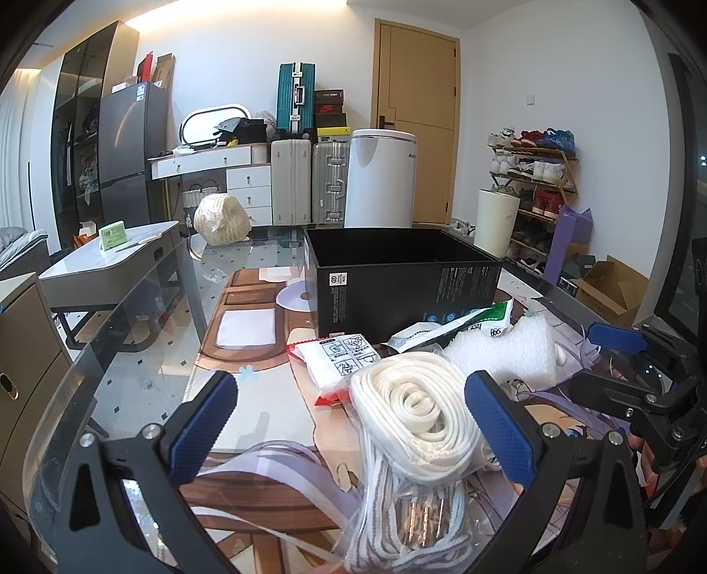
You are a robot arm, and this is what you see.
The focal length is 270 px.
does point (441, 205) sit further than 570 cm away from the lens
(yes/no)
no
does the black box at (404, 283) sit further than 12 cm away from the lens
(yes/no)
yes
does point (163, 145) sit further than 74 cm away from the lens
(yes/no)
yes
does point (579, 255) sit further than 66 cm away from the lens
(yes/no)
yes
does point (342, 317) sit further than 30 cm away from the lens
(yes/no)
no
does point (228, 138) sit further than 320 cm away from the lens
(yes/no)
no
